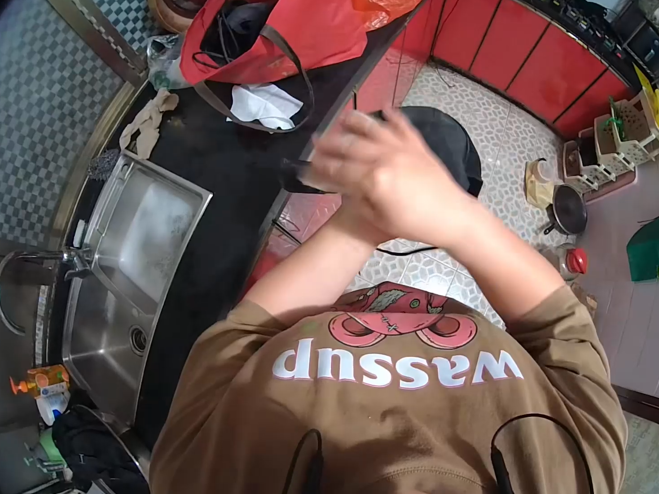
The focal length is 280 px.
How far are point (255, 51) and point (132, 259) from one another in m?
0.64

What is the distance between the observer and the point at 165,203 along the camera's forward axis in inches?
27.11

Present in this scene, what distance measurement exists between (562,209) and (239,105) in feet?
5.55

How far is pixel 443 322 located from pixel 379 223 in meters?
0.11

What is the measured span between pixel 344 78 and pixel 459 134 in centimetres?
42.5

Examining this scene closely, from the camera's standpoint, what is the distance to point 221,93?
55.1cm

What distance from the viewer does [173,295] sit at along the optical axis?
51.6cm

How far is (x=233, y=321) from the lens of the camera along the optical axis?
0.29 metres

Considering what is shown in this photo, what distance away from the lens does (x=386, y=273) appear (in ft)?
4.36

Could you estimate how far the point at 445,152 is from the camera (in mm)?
247

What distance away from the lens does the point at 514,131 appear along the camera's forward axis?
1297 mm

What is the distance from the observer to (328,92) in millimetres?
558

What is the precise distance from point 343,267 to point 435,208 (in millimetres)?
129

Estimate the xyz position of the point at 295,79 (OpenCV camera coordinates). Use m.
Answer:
(-0.089, -0.403, 0.572)

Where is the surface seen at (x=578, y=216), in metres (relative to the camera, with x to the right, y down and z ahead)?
(1.471, -0.199, 1.126)

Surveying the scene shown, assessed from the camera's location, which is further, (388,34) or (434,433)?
(388,34)

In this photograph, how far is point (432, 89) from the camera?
139.1 cm

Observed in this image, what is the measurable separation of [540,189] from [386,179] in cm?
153.9

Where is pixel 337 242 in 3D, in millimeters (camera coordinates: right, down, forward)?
(9, -5, 298)
